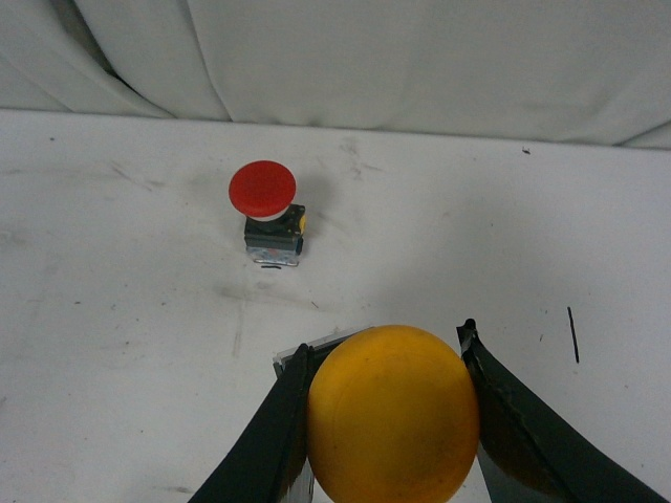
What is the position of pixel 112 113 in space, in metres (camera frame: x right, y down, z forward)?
(-0.192, -0.123, 0.356)

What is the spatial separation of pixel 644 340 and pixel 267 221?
0.26m

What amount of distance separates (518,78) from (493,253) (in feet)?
0.39

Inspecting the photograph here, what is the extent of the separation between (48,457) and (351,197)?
25.8 centimetres

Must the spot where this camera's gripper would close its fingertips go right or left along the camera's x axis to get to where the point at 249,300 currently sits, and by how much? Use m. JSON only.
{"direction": "left", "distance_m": 0.068}

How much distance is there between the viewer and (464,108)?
0.31 metres

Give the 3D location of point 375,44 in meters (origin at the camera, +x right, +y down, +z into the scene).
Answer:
(0.025, -0.132, 0.258)

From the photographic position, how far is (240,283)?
0.29 metres

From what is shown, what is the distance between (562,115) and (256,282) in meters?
0.26

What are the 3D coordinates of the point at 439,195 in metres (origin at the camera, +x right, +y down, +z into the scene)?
(0.081, -0.048, 0.325)

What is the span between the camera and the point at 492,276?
0.968ft

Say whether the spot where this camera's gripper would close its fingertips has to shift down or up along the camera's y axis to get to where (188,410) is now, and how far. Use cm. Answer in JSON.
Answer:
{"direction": "down", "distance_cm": 7.2}

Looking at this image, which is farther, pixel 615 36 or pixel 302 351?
pixel 615 36

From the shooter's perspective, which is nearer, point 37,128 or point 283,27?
point 283,27

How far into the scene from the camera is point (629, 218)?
0.32m

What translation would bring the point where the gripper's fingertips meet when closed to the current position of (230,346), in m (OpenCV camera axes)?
(-0.077, 0.036, 0.173)

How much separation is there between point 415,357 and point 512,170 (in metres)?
0.30

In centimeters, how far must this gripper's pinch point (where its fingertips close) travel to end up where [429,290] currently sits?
19.8

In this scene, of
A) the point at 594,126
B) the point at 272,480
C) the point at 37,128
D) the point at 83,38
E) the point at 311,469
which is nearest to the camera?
the point at 272,480

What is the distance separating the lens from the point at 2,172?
1.109ft

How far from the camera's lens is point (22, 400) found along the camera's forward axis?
0.848 feet

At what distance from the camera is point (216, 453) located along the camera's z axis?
0.24 meters

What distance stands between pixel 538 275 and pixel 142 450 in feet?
0.93

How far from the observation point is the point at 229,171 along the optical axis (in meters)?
0.34

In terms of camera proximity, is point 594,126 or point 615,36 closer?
point 615,36

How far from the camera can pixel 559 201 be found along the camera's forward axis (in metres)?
0.32

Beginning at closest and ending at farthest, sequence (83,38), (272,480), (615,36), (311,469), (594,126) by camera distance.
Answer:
(272,480), (311,469), (615,36), (83,38), (594,126)
